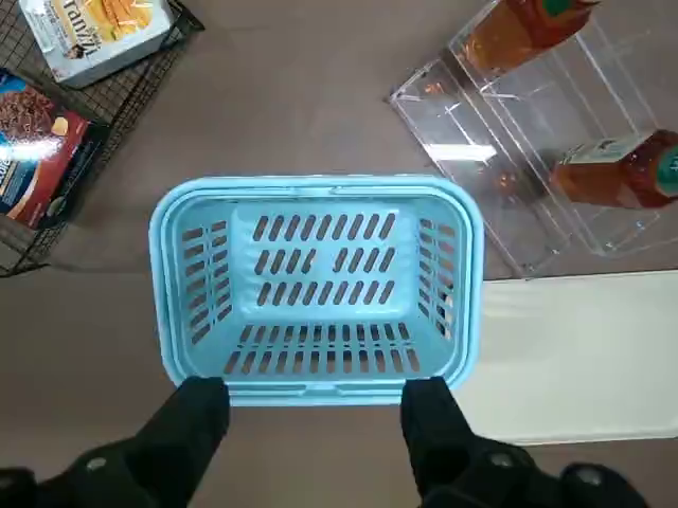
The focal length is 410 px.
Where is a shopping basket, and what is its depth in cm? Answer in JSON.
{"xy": [318, 275], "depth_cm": 58.0}
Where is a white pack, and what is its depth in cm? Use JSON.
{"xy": [95, 37], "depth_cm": 47.6}
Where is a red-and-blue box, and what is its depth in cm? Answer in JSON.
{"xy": [37, 148], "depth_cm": 48.8}
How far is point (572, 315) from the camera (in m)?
0.59
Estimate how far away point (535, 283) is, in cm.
58.4
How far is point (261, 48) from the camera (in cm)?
52.5
